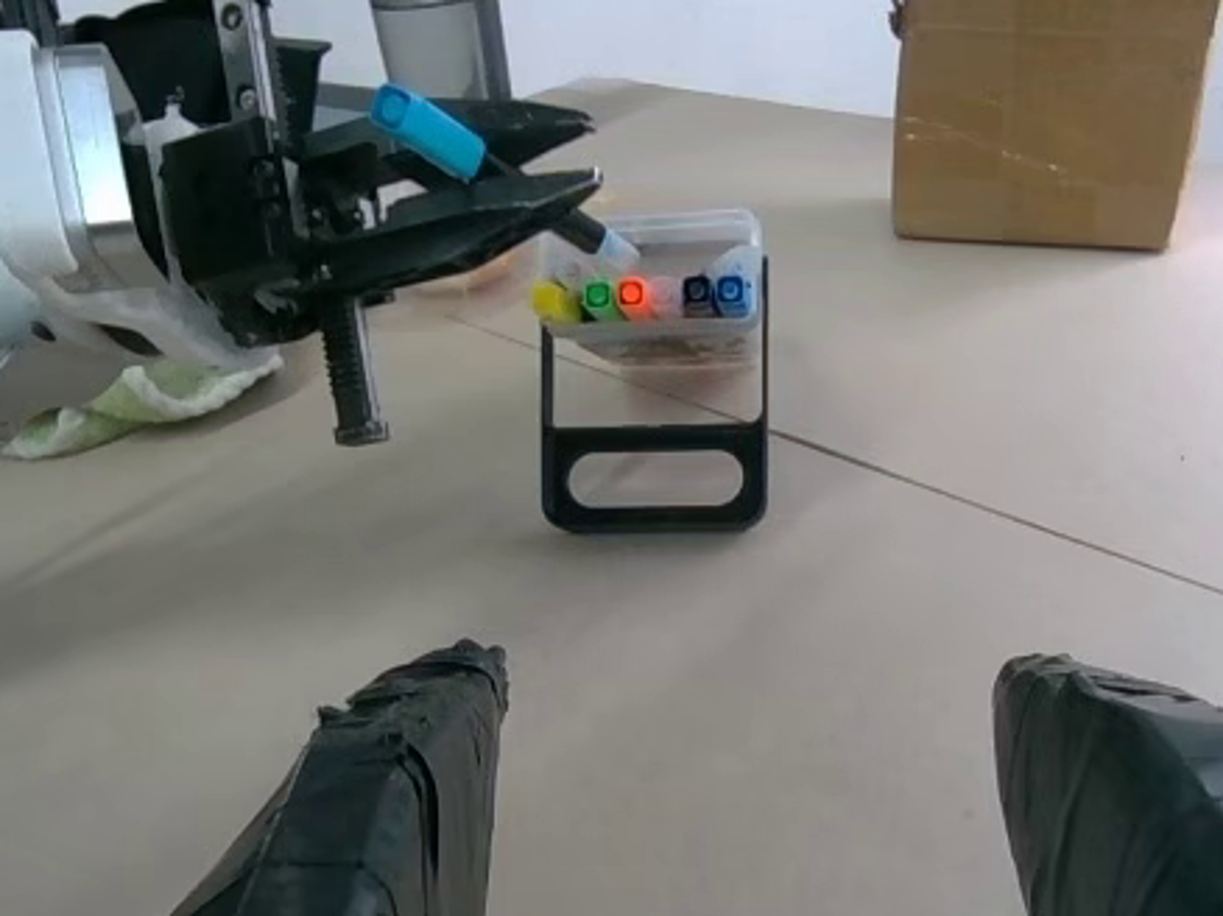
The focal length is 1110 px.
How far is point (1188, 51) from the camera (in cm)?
49.2
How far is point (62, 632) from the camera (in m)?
0.374
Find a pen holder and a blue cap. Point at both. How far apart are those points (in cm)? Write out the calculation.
Pen holder: pixel (679, 249), depth ≈ 38.1 cm
Blue cap: pixel (406, 113), depth ≈ 27.7 cm
Offset in the image plane ≈ 7.4 cm
Depth offset = 38.1 - 27.7 = 10.4 cm
Straight-line distance = √(offset in the image plane² + depth offset²) = √(7.4² + 10.4²) = 12.8 cm
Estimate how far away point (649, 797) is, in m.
0.291
